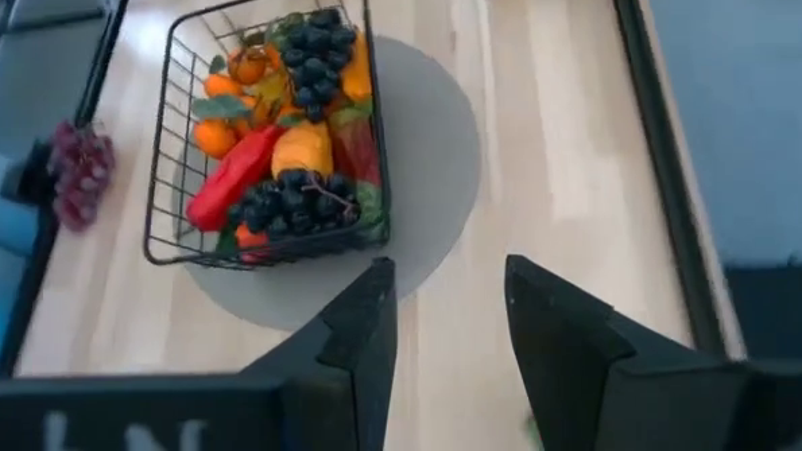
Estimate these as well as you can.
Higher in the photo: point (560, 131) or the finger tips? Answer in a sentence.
In the photo, point (560, 131) appears higher than the finger tips.
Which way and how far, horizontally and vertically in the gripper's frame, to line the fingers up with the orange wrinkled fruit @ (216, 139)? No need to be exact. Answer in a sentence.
Aligning the claw with the orange wrinkled fruit @ (216, 139) in the gripper's own frame takes 21 cm to the left and 3 cm down.
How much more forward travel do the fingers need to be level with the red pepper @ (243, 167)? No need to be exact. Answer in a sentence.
Only counting the approach direction, the red pepper @ (243, 167) is forward of the fingertip plane by 32 cm.
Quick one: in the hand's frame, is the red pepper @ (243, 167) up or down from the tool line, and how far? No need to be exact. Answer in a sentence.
In gripper coordinates, the vertical correction needed to align with the red pepper @ (243, 167) is 6 cm down.
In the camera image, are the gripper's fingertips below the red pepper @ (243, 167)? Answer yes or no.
Yes.
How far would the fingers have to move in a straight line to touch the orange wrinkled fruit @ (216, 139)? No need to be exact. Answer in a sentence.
The straight-line distance between the gripper tips and the orange wrinkled fruit @ (216, 139) is 40 cm.
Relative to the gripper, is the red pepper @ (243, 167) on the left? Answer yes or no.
yes
